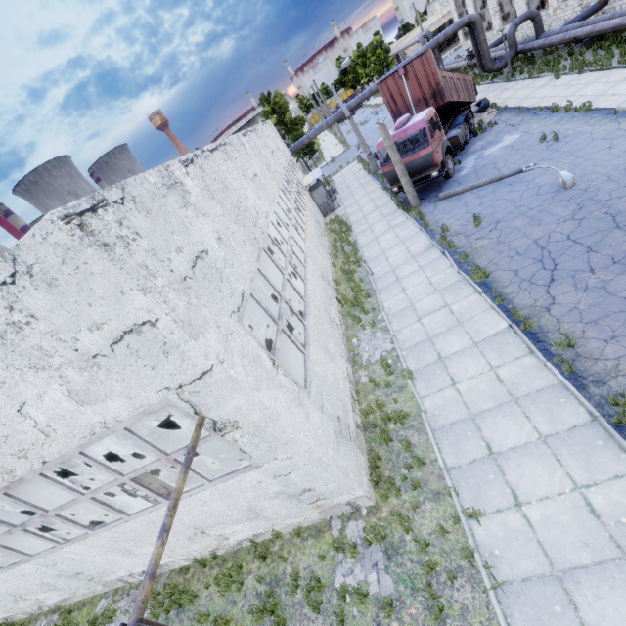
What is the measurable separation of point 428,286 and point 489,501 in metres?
7.45

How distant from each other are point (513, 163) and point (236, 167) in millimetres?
12932

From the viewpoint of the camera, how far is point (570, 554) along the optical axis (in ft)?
16.4

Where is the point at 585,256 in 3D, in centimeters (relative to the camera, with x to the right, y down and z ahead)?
(769, -159, 884)

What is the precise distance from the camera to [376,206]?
2072cm

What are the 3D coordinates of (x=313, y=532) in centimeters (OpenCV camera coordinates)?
(1, 532, 759)

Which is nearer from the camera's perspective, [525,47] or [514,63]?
[525,47]

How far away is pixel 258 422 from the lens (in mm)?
5535

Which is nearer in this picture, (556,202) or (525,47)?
(556,202)

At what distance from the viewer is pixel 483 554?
559 cm

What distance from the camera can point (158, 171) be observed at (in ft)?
19.5

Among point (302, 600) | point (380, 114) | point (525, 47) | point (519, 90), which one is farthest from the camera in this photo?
point (380, 114)

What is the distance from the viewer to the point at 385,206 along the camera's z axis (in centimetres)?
1984

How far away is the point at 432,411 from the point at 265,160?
13.7 metres

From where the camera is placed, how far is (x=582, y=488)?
5.47 metres

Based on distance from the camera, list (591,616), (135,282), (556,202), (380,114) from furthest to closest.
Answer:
(380,114)
(556,202)
(591,616)
(135,282)

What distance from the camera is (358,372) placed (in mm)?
10633

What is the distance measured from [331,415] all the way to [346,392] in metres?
1.88

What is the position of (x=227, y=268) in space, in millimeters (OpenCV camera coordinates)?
(-1770, -920, 6473)

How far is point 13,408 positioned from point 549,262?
13158mm

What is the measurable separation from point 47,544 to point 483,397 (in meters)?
18.8

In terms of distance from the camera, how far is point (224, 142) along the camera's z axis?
10781 mm
